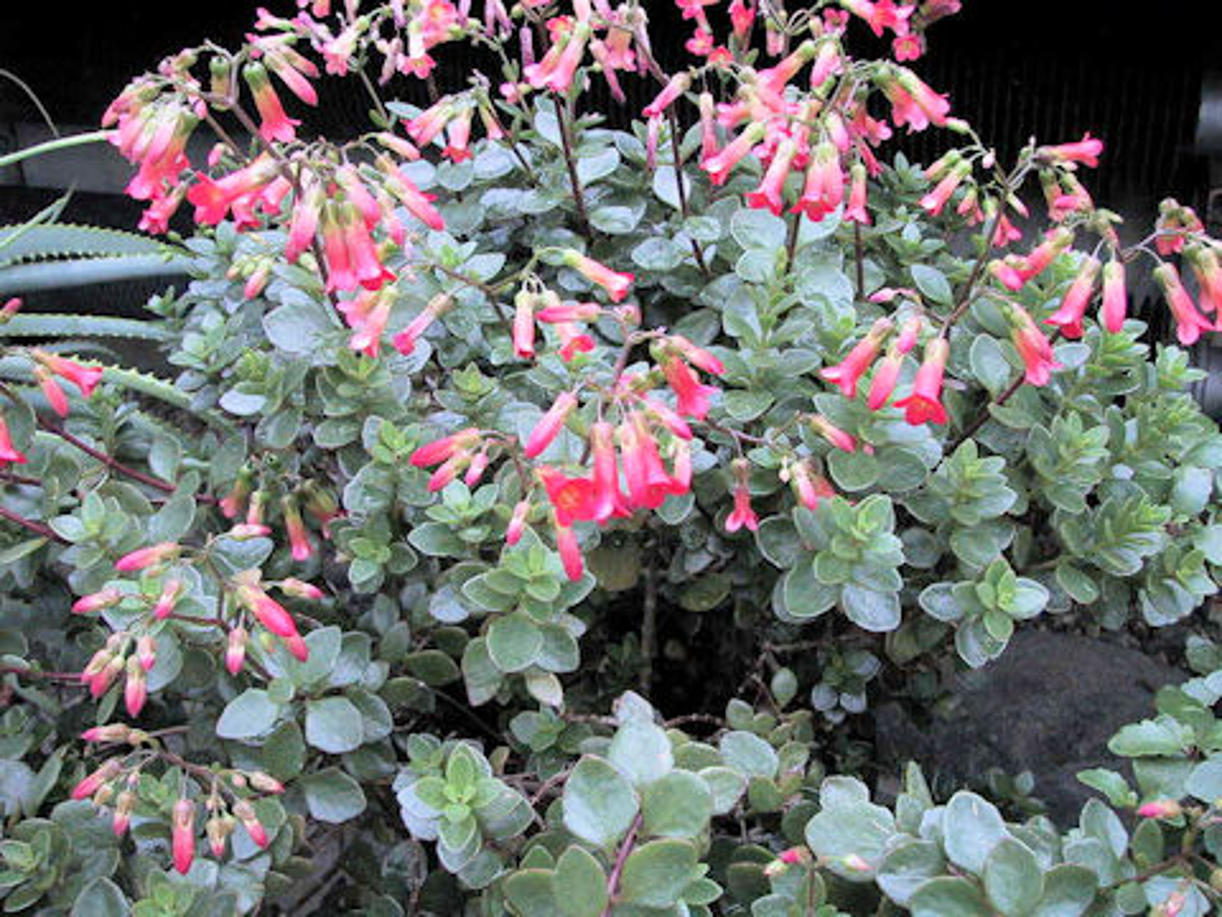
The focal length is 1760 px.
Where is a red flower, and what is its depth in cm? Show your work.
Pixel: (1075, 299)
Edges: (1062, 332), (1095, 258)
Span in pixels = √((1095 - 1062)² + (332 - 258)²) = 81 px
True span ≈ 2.6 cm
Depth = focal length × true span / span in pixels = 1760 × 2.6 / 81 = 56.5 cm
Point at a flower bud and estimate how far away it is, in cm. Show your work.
Pixel: (184, 834)
Edges: (184, 798), (184, 874)
Span in pixels = 874 - 798 = 76 px
True span ≈ 2.2 cm
Depth = focal length × true span / span in pixels = 1760 × 2.2 / 76 = 50.9 cm
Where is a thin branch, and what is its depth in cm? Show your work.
Pixel: (115, 462)
Edges: (39, 424), (212, 503)
Span in pixels = √((212 - 39)² + (503 - 424)²) = 190 px
True span ≈ 6.8 cm
Depth = focal length × true span / span in pixels = 1760 × 6.8 / 190 = 63.0 cm
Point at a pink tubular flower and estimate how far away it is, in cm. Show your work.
Pixel: (604, 472)
Edges: (602, 421), (604, 520)
Span in pixels = √((604 - 602)² + (520 - 421)²) = 99 px
True span ≈ 2.8 cm
Depth = focal length × true span / span in pixels = 1760 × 2.8 / 99 = 49.8 cm
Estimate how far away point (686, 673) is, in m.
0.739
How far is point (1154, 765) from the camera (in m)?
0.533
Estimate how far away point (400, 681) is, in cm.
57.7
